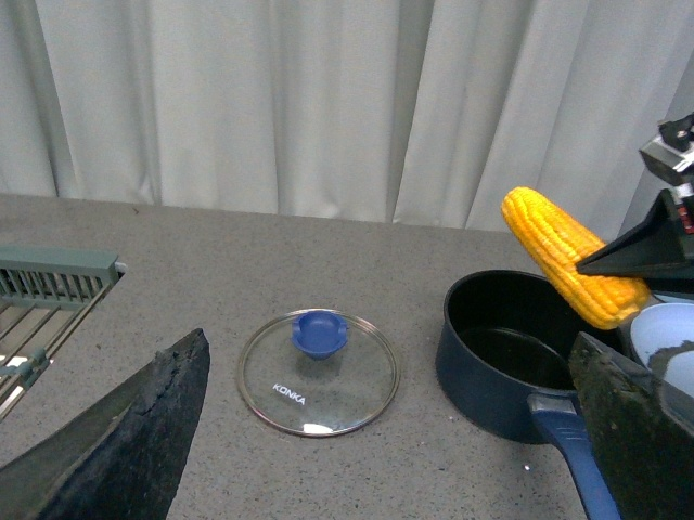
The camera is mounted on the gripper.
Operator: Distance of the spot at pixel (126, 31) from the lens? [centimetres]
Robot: 61.5cm
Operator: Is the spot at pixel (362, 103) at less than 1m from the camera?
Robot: Yes
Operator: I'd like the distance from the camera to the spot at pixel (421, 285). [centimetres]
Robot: 60.2cm
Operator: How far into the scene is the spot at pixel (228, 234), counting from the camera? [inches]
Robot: 26.8in
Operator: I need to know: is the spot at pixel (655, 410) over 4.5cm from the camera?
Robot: Yes
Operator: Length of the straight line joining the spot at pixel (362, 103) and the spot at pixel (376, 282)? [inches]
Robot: 10.4in
